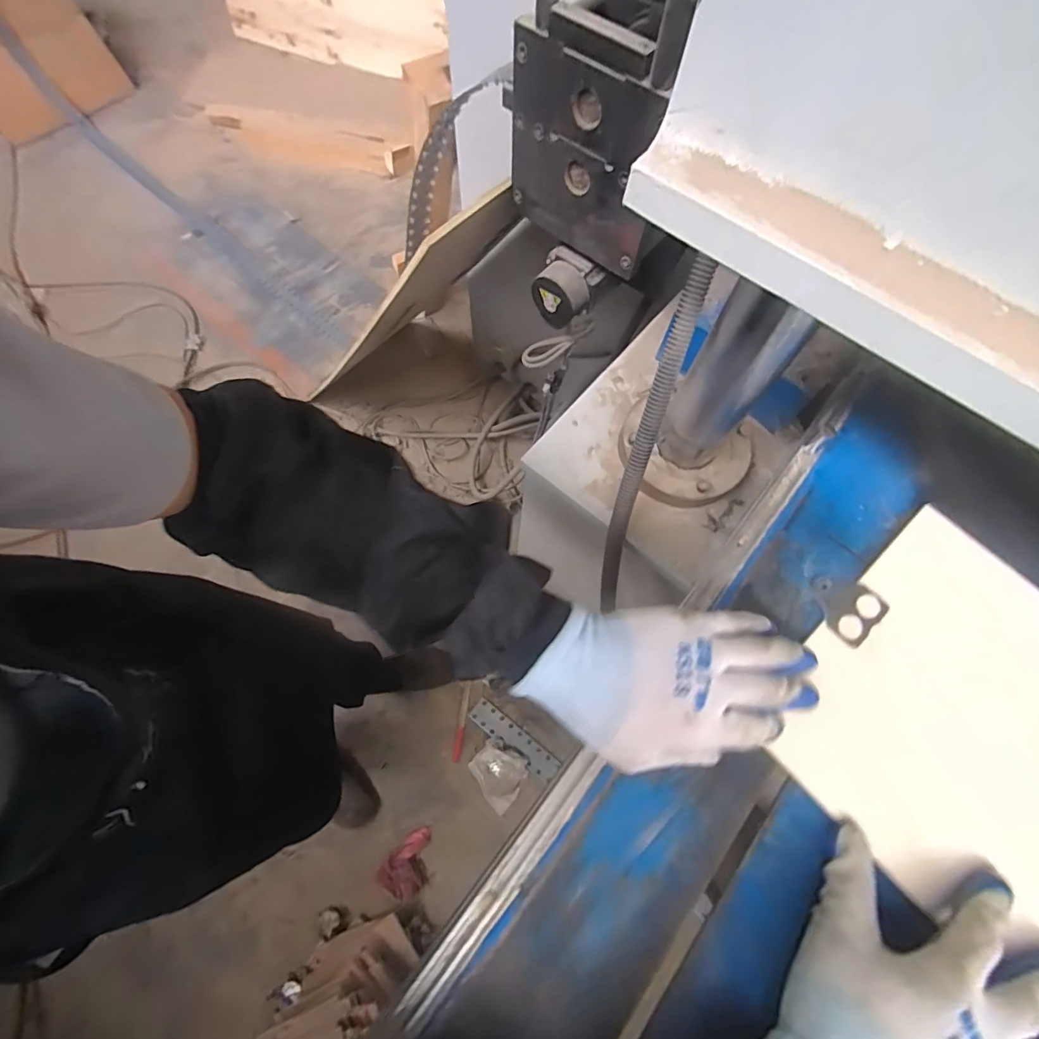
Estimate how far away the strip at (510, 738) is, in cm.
124.2
